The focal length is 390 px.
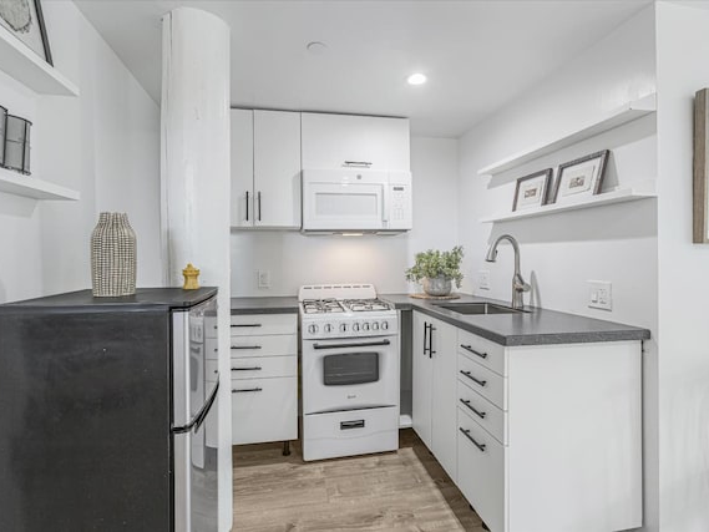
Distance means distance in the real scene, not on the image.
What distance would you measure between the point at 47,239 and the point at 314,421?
167 centimetres

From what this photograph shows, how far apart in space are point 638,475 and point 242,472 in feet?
6.68

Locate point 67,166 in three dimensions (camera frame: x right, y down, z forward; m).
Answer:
(-1.13, -0.39, 1.57)

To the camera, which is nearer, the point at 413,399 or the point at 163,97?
the point at 163,97

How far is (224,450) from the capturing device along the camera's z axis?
1849 millimetres

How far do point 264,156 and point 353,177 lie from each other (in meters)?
0.63

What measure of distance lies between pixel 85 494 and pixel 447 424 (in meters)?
1.60

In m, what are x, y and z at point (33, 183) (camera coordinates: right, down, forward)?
(-0.94, -0.24, 1.16)

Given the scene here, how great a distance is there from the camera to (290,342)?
99.2 inches

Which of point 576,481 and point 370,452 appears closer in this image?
point 576,481

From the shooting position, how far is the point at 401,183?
2858mm

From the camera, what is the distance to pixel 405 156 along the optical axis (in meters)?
2.94

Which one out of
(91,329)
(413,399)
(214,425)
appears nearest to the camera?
(91,329)

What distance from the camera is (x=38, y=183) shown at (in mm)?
1189

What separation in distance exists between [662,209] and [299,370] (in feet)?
7.32

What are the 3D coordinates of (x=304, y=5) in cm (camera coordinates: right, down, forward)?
(-21, -109, 164)

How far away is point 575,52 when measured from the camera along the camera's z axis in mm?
1969

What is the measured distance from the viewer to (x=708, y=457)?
160 centimetres

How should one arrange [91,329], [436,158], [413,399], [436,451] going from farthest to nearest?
[436,158] → [413,399] → [436,451] → [91,329]

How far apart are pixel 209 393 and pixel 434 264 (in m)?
1.85

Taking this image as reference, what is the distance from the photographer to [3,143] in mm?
1120

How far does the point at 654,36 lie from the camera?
5.13 ft

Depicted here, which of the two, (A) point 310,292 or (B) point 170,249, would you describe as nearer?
(B) point 170,249
